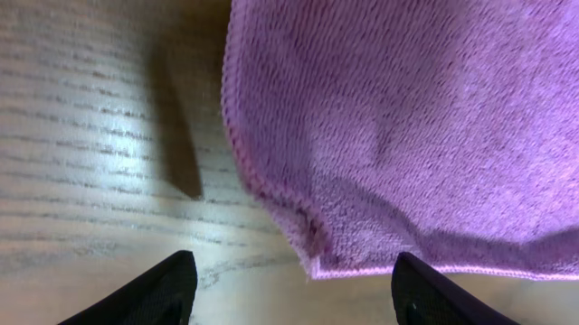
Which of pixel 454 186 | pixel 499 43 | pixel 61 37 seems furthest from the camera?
pixel 454 186

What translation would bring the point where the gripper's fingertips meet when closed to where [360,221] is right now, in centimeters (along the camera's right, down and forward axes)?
(2.9, -1.0, 2.3)

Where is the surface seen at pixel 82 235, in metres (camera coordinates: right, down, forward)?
(-0.078, 0.027, 0.109)

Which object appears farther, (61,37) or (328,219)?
(328,219)

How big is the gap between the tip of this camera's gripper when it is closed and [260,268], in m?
0.046

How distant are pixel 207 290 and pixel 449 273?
0.136 m

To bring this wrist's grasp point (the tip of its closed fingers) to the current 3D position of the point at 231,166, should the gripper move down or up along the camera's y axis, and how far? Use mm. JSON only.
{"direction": "up", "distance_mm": 32}

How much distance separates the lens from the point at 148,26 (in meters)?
0.085

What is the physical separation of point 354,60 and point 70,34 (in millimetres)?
86

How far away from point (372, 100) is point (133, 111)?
3.26 inches

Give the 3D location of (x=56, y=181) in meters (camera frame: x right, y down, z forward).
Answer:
(-0.079, 0.006, 0.098)

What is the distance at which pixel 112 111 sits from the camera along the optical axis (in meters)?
0.092

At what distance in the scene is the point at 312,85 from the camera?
101 millimetres

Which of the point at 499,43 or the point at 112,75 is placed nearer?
the point at 112,75

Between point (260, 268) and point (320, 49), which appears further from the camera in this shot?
point (260, 268)

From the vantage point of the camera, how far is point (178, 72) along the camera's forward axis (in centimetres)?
9.2

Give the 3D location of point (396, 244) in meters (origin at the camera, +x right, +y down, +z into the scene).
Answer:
(0.044, 0.034, 0.122)

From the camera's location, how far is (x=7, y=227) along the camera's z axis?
10.1 centimetres

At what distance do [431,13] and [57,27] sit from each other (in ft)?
0.381

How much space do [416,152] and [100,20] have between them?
12.1cm

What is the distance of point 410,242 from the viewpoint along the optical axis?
5.10 inches

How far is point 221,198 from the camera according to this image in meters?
0.115

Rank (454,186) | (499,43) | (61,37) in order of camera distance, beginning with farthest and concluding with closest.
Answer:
(454,186) → (499,43) → (61,37)

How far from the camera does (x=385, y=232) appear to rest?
12.1 centimetres

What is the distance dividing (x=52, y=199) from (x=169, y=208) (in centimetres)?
3.8

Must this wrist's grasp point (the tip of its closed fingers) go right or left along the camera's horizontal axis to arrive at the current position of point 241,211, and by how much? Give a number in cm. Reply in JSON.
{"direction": "left", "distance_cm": 2.0}

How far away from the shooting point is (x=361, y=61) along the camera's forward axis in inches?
4.02
